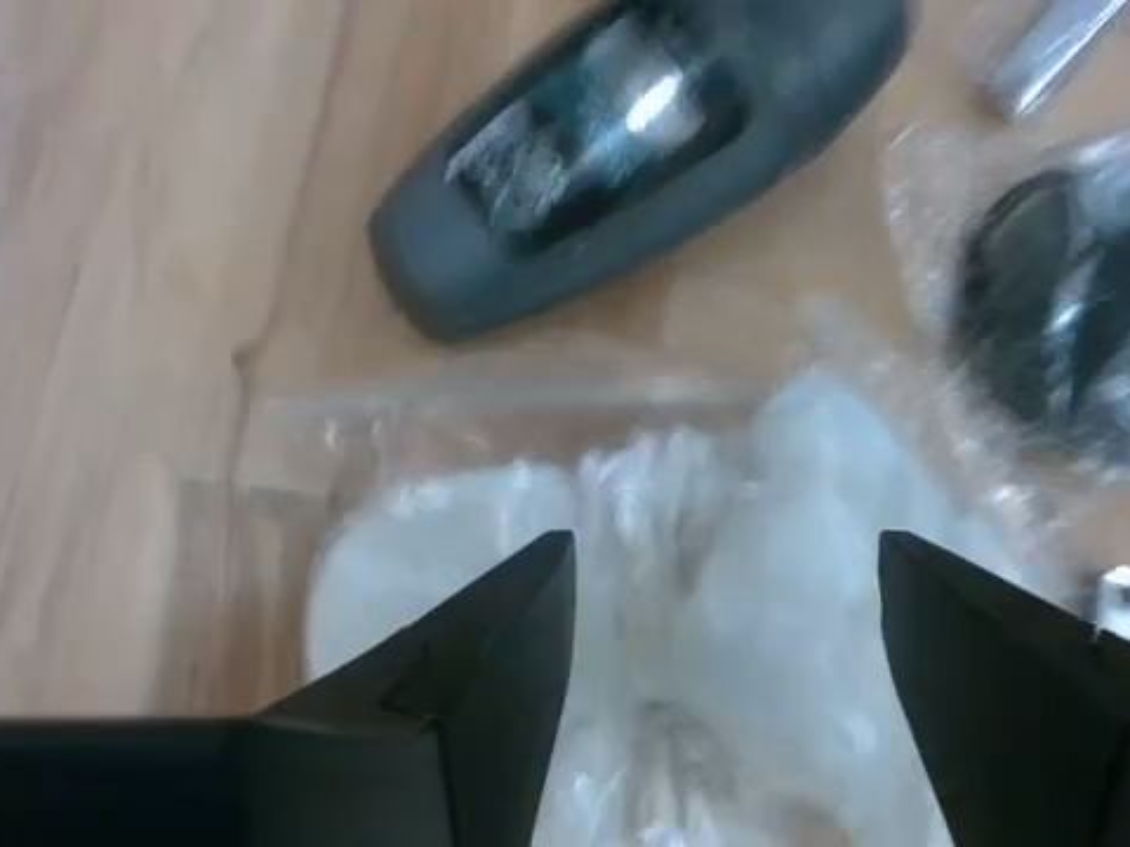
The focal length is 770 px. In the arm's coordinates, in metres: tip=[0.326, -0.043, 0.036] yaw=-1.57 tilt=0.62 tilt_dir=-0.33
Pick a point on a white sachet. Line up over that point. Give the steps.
White sachet: at (665, 589)
Going straight down, the gripper lands at: (693, 573)
Offset right in the image ≈ -0.005 m
Offset up in the image ≈ -0.002 m
Image right, in the arm's axes = (cos(yaw), sin(yaw)) = (cos(-1.57), sin(-1.57)) = (0.001, -1.000)
Image up, in the arm's axes = (-sin(yaw), cos(yaw)) = (1.000, 0.001)
Move = offset right · image right + offset up · image up = -0.005 · (0.001, -1.000) + (-0.002) · (1.000, 0.001) = (-0.002, 0.005) m
Goal = tip + move = (0.326, -0.043) + (-0.002, 0.005) = (0.324, -0.038) m
Length of the move = √((-0.002)² + 0.005²) = 0.005 m
Lined up before moving (within 0.02 m)? 0.005 < 0.02, so yes
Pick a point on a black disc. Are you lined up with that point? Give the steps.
Black disc: at (1124, 295)
Going straight down, the gripper lands at: (693, 573)
Offset right in the image ≈ 0.106 m
Offset up in the image ≈ 0.066 m
Image right, in the arm's axes = (cos(yaw), sin(yaw)) = (cos(-1.57), sin(-1.57)) = (0.001, -1.000)
Image up, in the arm's axes = (-sin(yaw), cos(yaw)) = (1.000, 0.001)
Move = offset right · image right + offset up · image up = 0.106 · (0.001, -1.000) + 0.066 · (1.000, 0.001) = (0.066, -0.106) m
Goal = tip + move = (0.326, -0.043) + (0.066, -0.106) = (0.392, -0.149) m
Length of the move = √(0.066² + (-0.106)²) = 0.125 m
Lined up (within 0.02 m)? 0.125 ≥ 0.02, so no
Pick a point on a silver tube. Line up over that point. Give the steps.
Silver tube: at (1053, 48)
Going straight down, the gripper lands at: (693, 573)
Offset right in the image ≈ 0.104 m
Offset up in the image ≈ 0.140 m
Image right, in the arm's axes = (cos(yaw), sin(yaw)) = (cos(-1.57), sin(-1.57)) = (0.001, -1.000)
Image up, in the arm's axes = (-sin(yaw), cos(yaw)) = (1.000, 0.001)
Move = offset right · image right + offset up · image up = 0.104 · (0.001, -1.000) + 0.140 · (1.000, 0.001) = (0.140, -0.104) m
Goal = tip + move = (0.326, -0.043) + (0.140, -0.104) = (0.466, -0.147) m
Length of the move = √(0.140² + (-0.104)²) = 0.174 m
Lined up before moving (within 0.02 m)? 0.174 ≥ 0.02, so no
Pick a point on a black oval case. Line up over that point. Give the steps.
Black oval case: at (629, 130)
Going straight down, the gripper lands at: (693, 573)
Offset right in the image ≈ -0.015 m
Offset up in the image ≈ 0.075 m
Image right, in the arm's axes = (cos(yaw), sin(yaw)) = (cos(-1.57), sin(-1.57)) = (0.001, -1.000)
Image up, in the arm's axes = (-sin(yaw), cos(yaw)) = (1.000, 0.001)
Move = offset right · image right + offset up · image up = -0.015 · (0.001, -1.000) + 0.075 · (1.000, 0.001) = (0.075, 0.015) m
Goal = tip + move = (0.326, -0.043) + (0.075, 0.015) = (0.401, -0.028) m
Length of the move = √(0.075² + 0.015²) = 0.076 m
Lined up before moving (within 0.02 m)? 0.076 ≥ 0.02, so no
